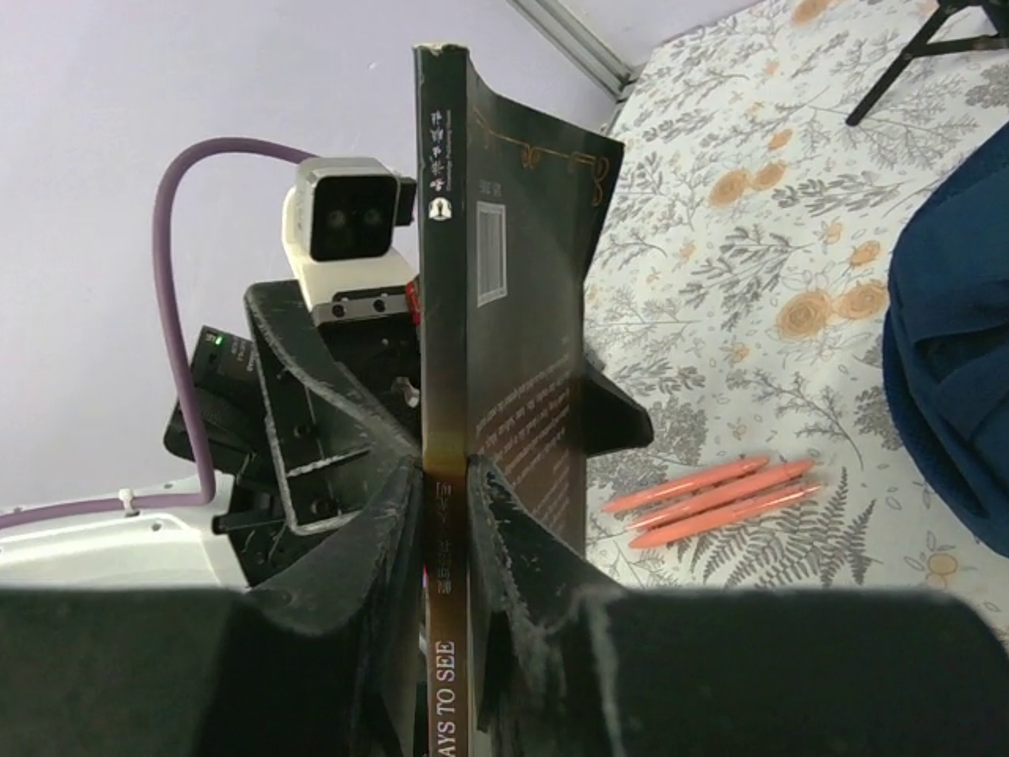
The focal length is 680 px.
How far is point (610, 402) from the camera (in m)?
0.258
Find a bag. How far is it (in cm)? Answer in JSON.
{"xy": [997, 324], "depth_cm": 30.5}
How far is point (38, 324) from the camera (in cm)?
68.4
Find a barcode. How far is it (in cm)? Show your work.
Position in the image: (491, 213)
Opposite edges: (491, 204), (491, 300)
Apparent span = 300 - 204 = 96 px
Real span: about 2.1 cm
Distance = focal length * real span / apparent span = 680 * 2.1 / 96 = 14.9 cm
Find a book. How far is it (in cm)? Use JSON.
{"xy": [519, 172], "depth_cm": 16.4}
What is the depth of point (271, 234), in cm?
77.3
